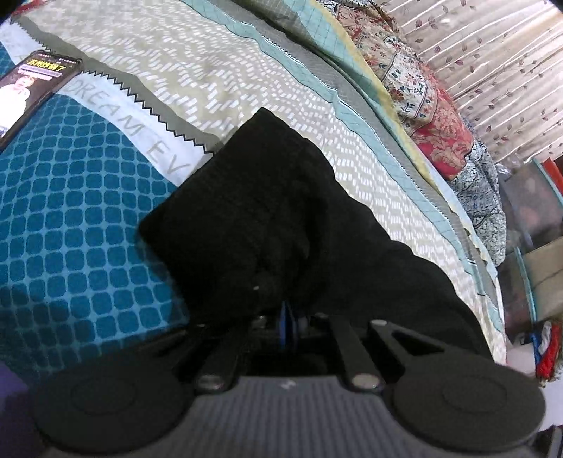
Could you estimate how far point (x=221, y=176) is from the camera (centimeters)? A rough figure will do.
~14 cm.
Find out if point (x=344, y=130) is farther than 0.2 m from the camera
Yes.
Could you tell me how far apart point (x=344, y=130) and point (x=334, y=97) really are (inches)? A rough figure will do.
~4 in.
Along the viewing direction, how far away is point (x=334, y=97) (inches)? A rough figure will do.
~17 in.
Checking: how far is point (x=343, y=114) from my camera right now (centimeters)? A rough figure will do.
~42 cm.
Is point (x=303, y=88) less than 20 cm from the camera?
No.
